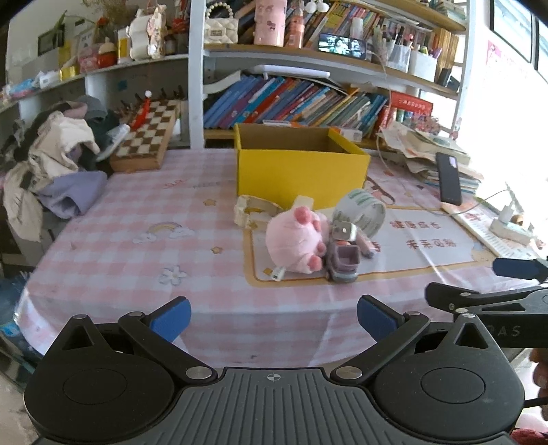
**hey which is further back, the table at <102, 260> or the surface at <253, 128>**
The surface at <253, 128>

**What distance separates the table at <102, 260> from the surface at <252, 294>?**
23.7 cm

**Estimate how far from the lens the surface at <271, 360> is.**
34.7 cm

